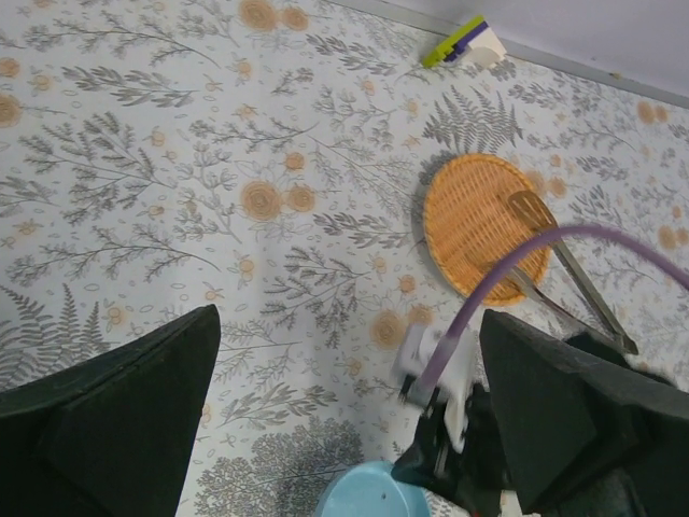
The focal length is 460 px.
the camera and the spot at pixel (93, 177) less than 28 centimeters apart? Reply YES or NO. NO
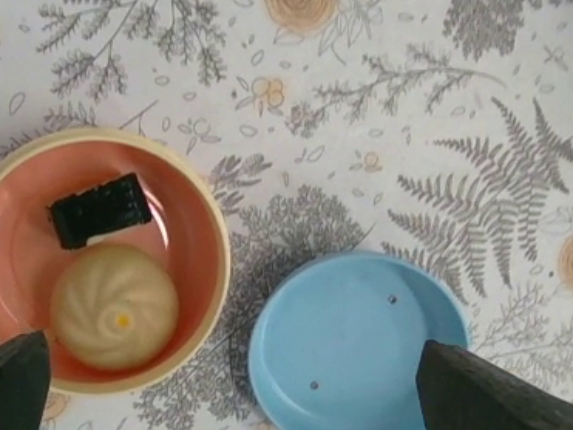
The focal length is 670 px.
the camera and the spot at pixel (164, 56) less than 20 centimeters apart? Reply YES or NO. NO
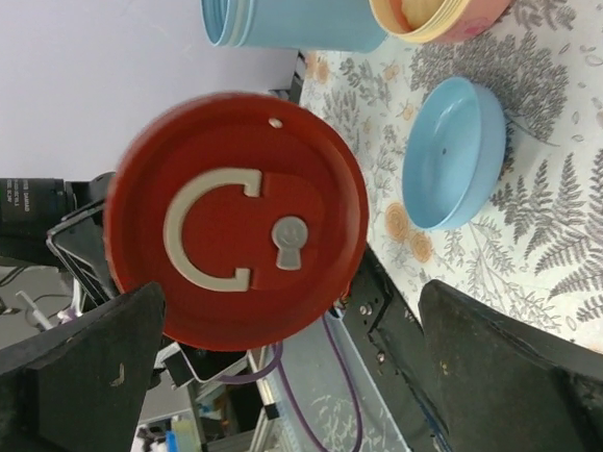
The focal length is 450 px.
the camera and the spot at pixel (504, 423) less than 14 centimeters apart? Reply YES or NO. YES
